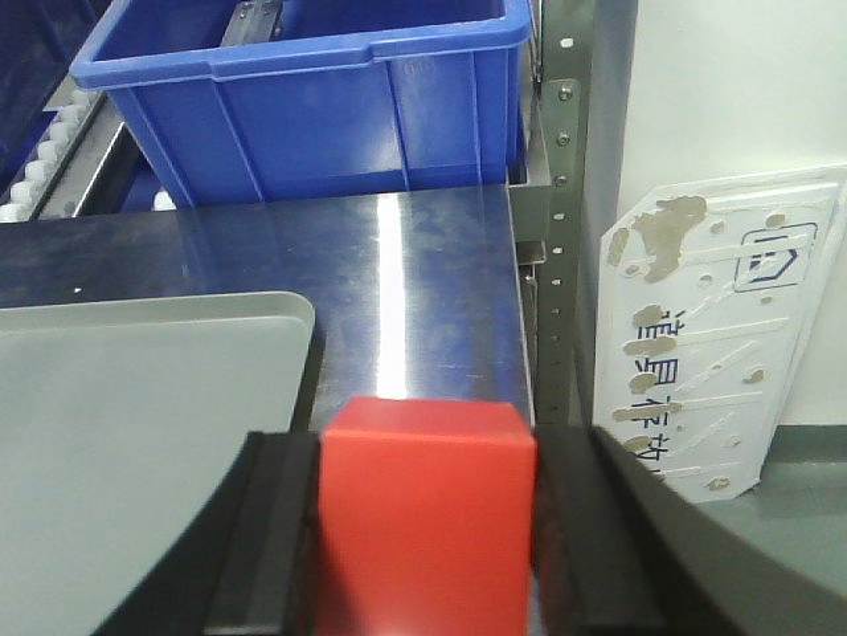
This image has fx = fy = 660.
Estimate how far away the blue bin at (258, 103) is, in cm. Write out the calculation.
True size ≈ 31.3 cm
Endpoints: (115, 103), (516, 103)
Apparent size = 516 - 115 = 401 px
Depth = focal length * true size / apparent size = 660 * 31.3 / 401 = 51.5 cm
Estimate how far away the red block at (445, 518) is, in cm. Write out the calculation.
True size ≈ 3.2 cm
Endpoints: (319, 516), (529, 520)
Apparent size = sqrt((529 - 319)^2 + (520 - 516)^2) = 210 px
Depth = focal length * true size / apparent size = 660 * 3.2 / 210 = 10.1 cm
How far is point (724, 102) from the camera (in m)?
0.737
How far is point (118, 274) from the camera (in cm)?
53.9
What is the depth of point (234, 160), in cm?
55.8
